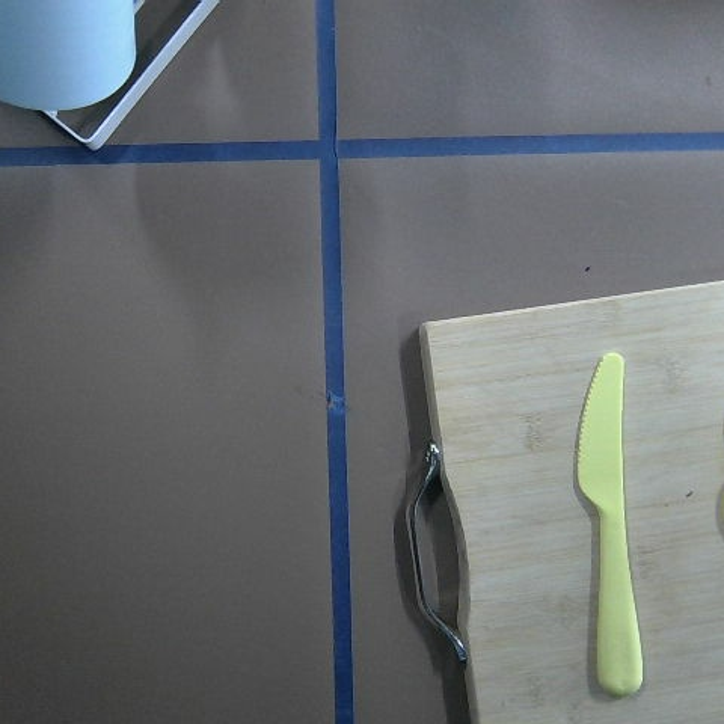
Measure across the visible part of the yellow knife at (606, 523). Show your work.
Real size ≈ 16.7 cm
Opposite edges: (597, 366), (617, 694)
Size in pixels = √((617 - 597)² + (694 - 366)²) = 329 px
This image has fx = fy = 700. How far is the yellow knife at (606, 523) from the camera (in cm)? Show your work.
Depth = focal length × real size / size in pixels = 700 × 16.7 / 329 = 35.5 cm
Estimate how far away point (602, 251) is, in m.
0.37
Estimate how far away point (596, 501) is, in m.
0.36
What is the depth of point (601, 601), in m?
0.36
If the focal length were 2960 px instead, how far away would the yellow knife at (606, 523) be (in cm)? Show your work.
Depth = focal length × real size / size in pixels = 2960 × 16.7 / 329 = 150.2 cm
